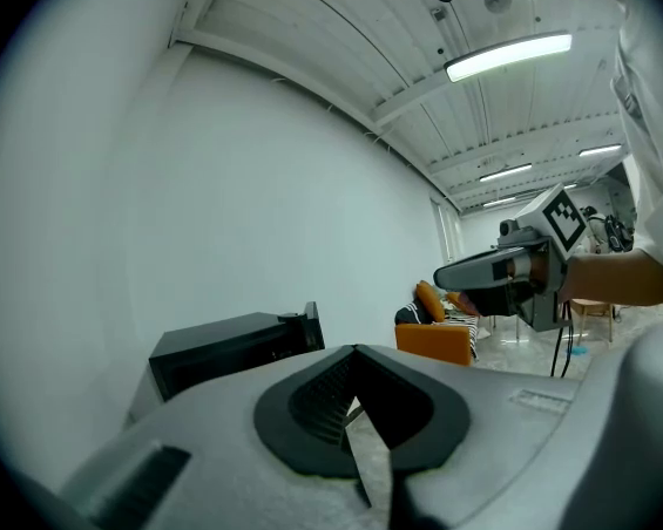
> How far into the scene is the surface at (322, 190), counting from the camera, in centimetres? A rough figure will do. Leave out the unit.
129
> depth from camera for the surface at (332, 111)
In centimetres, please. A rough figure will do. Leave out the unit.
151
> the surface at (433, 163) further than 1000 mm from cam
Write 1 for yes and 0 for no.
1
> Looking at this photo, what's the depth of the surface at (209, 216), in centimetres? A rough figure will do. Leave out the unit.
77
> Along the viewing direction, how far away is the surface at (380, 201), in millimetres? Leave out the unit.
1832
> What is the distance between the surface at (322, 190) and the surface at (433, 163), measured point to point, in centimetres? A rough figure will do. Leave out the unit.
294
